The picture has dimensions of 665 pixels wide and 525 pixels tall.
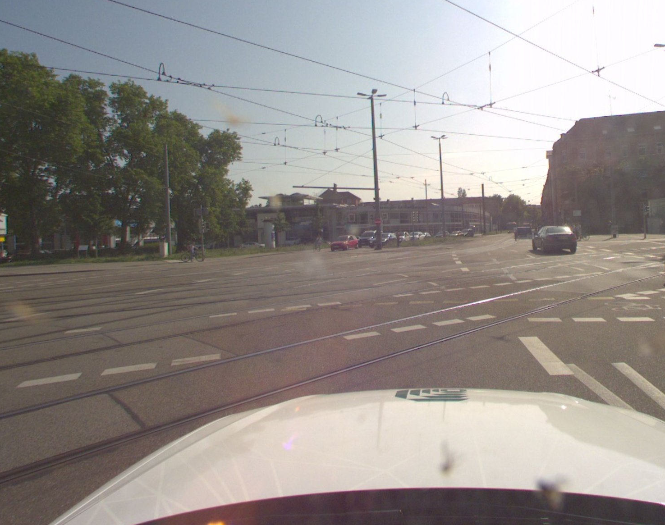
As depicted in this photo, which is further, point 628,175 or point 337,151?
point 628,175

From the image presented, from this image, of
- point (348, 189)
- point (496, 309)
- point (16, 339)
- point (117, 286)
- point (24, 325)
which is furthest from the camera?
point (348, 189)

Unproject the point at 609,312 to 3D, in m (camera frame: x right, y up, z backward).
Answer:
(4.56, -0.85, -6.53)

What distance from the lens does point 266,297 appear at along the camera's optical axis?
38.3 ft

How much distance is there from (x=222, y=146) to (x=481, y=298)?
61138 millimetres

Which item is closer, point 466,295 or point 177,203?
point 466,295

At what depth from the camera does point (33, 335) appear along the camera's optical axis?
28.5 feet

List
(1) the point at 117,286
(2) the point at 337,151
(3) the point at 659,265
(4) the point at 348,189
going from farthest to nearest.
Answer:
1. (4) the point at 348,189
2. (2) the point at 337,151
3. (1) the point at 117,286
4. (3) the point at 659,265

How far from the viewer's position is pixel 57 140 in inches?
1764

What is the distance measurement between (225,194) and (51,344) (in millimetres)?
55849

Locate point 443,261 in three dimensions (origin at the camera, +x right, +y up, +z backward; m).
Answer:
(5.35, 0.01, -20.20)

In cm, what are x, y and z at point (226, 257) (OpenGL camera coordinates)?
(-937, 64, -4416)

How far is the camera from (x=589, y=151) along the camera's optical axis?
6349cm

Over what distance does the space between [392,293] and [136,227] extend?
2162 inches

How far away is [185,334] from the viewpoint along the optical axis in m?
7.74

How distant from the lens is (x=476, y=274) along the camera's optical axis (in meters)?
13.8

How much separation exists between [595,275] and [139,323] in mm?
11148

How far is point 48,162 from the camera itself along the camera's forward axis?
153ft

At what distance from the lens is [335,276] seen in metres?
16.1

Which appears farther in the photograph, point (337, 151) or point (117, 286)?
point (337, 151)

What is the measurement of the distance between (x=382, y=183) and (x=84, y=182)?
29394mm

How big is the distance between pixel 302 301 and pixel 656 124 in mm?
75723

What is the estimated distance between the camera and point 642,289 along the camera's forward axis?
8.37m
